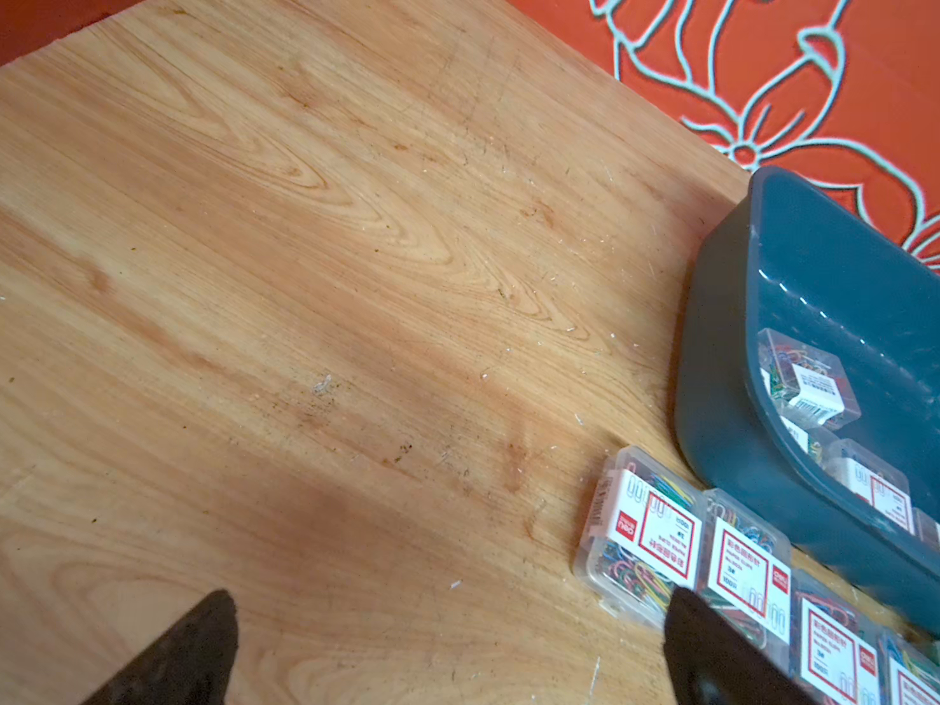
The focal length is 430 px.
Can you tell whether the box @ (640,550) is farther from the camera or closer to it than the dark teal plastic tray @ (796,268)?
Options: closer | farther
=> closer
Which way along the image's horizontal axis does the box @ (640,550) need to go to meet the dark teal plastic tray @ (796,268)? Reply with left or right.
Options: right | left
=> right
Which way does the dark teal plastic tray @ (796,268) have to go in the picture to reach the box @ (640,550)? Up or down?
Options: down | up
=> down
